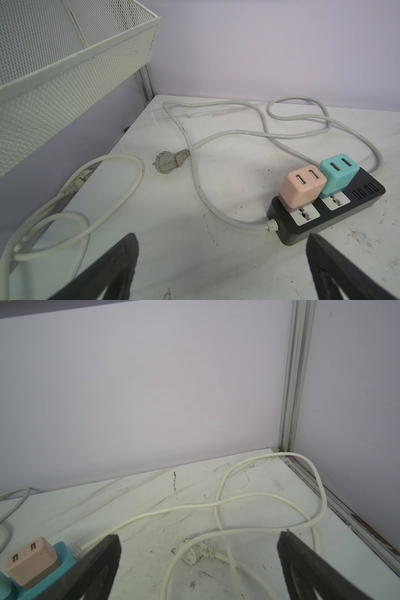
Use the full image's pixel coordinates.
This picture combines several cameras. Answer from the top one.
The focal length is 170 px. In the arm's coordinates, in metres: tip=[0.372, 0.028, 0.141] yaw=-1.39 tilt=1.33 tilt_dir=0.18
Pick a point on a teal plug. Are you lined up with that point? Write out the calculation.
Teal plug: at (338, 172)
Where the gripper would land if it went straight down: (223, 297)
Gap right in the image ≈ 0.132 m
Gap up in the image ≈ 0.089 m
Image right, in the arm's axes = (cos(yaw), sin(yaw)) = (cos(-1.39), sin(-1.39)) = (0.180, -0.984)
Image up, in the arm's axes = (-sin(yaw), cos(yaw)) = (0.984, 0.180)
Move = gap right × image right + gap up × image up = 0.132 × (0.180, -0.984) + 0.089 × (0.984, 0.180) = (0.111, -0.114) m
Target = tip + move = (0.372, 0.028) + (0.111, -0.114) = (0.483, -0.086) m
Distance to move = √(0.111² + (-0.114)²) = 0.159 m
Lined up (within 0.02 m)? 0.159 ≥ 0.02, so no
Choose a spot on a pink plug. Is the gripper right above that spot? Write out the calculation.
Pink plug: at (301, 187)
Where the gripper would land if it went straight down: (223, 297)
Gap right in the image ≈ 0.083 m
Gap up in the image ≈ 0.071 m
Image right, in the arm's axes = (cos(yaw), sin(yaw)) = (cos(-1.39), sin(-1.39)) = (0.180, -0.984)
Image up, in the arm's axes = (-sin(yaw), cos(yaw)) = (0.984, 0.180)
Move = gap right × image right + gap up × image up = 0.083 × (0.180, -0.984) + 0.071 × (0.984, 0.180) = (0.085, -0.069) m
Target = tip + move = (0.372, 0.028) + (0.085, -0.069) = (0.457, -0.041) m
Distance to move = √(0.085² + (-0.069)²) = 0.109 m
Lined up (within 0.02 m)? 0.109 ≥ 0.02, so no
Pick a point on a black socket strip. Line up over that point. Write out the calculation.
Black socket strip: at (352, 207)
Where the gripper would land if it went straight down: (223, 297)
Gap right in the image ≈ 0.164 m
Gap up in the image ≈ 0.075 m
Image right, in the arm's axes = (cos(yaw), sin(yaw)) = (cos(-1.39), sin(-1.39)) = (0.180, -0.984)
Image up, in the arm's axes = (-sin(yaw), cos(yaw)) = (0.984, 0.180)
Move = gap right × image right + gap up × image up = 0.164 × (0.180, -0.984) + 0.075 × (0.984, 0.180) = (0.103, -0.148) m
Target = tip + move = (0.372, 0.028) + (0.103, -0.148) = (0.475, -0.120) m
Distance to move = √(0.103² + (-0.148)²) = 0.180 m
Lined up before moving (within 0.02 m)? 0.180 ≥ 0.02, so no
